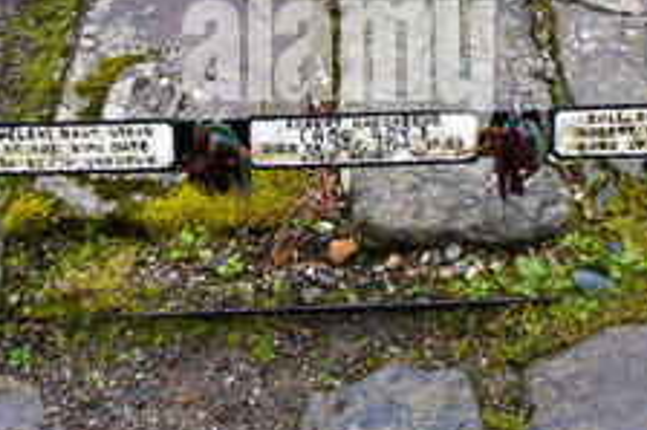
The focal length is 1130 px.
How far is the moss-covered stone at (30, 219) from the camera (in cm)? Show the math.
Opposite edges: (1, 219), (60, 218)
Actual size ≈ 21.7 cm
Size in the image = √((60 − 1)² + (219 − 218)²) = 59 px
Depth = focal length × actual size ÷ size in the image = 1130 × 21.7 ÷ 59 = 415.6 cm
